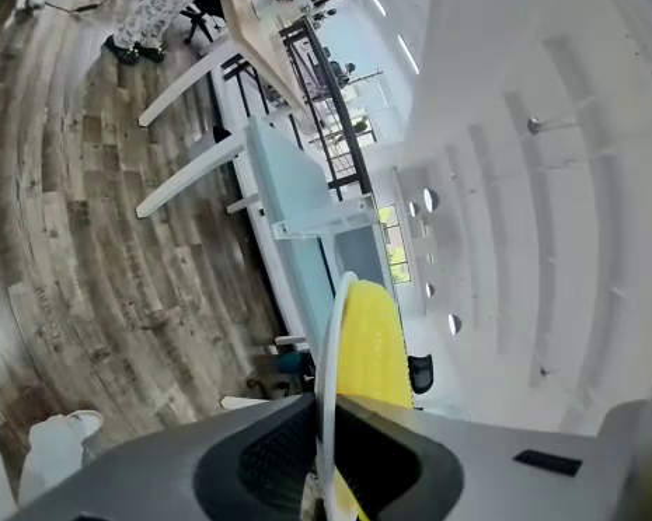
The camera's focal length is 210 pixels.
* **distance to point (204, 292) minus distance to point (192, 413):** 34 centimeters.
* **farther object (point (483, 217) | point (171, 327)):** Point (483, 217).
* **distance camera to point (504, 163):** 337 centimeters.
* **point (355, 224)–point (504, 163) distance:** 466 centimeters.
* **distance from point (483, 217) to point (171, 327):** 611 centimeters.
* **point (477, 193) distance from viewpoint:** 458 centimeters.
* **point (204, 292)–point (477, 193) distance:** 590 centimeters.
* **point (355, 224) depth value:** 75 centimeters.
